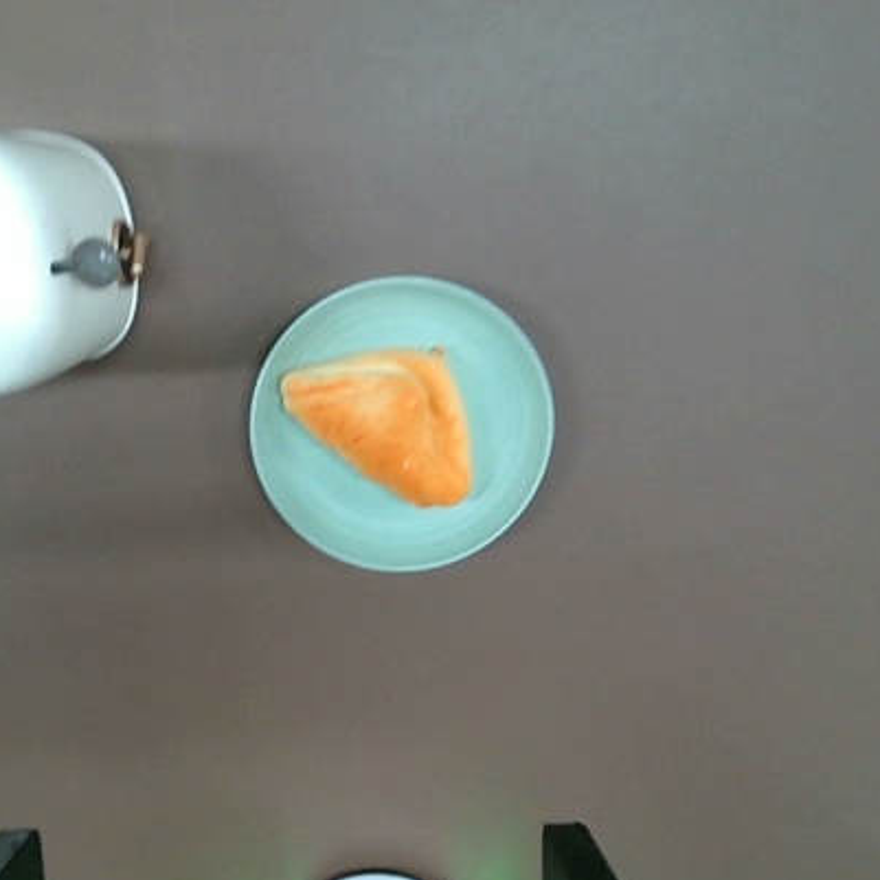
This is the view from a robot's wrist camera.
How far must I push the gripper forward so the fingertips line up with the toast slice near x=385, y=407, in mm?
Close to 387 millimetres.
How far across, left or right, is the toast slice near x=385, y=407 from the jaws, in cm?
2.7 centimetres right or so.
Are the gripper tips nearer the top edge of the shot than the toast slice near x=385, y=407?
No.
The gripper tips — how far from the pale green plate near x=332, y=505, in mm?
Around 444 millimetres to the pale green plate near x=332, y=505.
